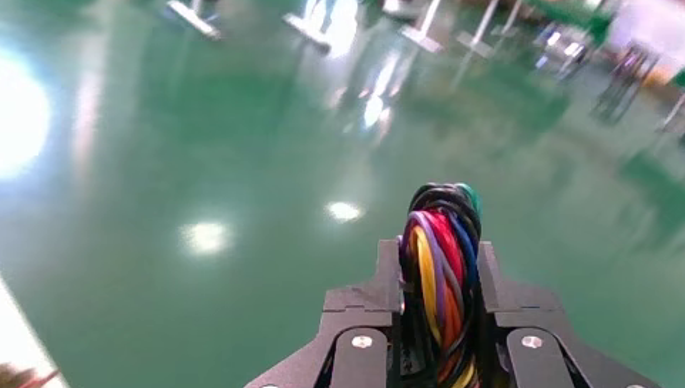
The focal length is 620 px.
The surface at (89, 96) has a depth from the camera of 241.7 cm.
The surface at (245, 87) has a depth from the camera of 286.8 cm.
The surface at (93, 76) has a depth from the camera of 255.5 cm.
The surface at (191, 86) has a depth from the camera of 272.8 cm.
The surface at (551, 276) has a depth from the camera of 247.5 cm.
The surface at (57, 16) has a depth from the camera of 293.0 cm.
